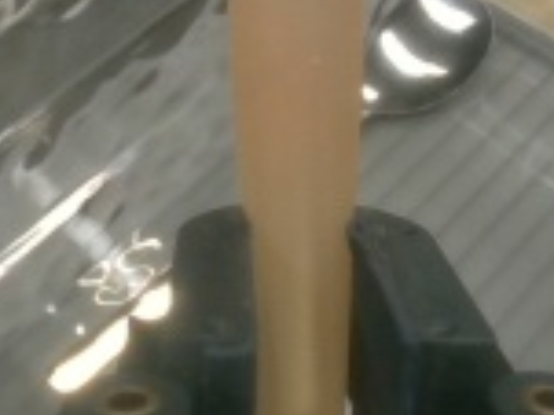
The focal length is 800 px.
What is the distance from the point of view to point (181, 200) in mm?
253

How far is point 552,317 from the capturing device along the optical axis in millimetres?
233

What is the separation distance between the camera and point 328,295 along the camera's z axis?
0.087 m

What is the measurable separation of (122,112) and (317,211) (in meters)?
0.126

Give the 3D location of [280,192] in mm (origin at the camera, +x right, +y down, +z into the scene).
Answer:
(0, -2, 88)

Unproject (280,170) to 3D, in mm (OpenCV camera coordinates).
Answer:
(0, -4, 88)

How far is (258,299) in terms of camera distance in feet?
0.296

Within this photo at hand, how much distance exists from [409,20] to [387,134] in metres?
0.037

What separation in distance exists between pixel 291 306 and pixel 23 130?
0.363ft

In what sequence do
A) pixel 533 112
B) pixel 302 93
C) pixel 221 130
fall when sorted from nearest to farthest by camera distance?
pixel 302 93, pixel 221 130, pixel 533 112

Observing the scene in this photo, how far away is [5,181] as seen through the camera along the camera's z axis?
0.598 ft

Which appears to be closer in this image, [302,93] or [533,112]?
[302,93]

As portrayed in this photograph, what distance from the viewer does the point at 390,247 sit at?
0.283 ft

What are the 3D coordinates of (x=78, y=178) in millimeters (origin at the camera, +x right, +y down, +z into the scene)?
(-52, -8, 205)

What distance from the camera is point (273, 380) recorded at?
0.089m

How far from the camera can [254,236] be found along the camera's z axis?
9.1 centimetres

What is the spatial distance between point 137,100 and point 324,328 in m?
0.132

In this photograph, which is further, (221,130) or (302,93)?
(221,130)

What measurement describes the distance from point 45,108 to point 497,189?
145 mm

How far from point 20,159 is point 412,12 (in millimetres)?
142

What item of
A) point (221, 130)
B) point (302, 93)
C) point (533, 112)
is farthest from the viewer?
point (533, 112)

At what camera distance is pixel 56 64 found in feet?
0.818
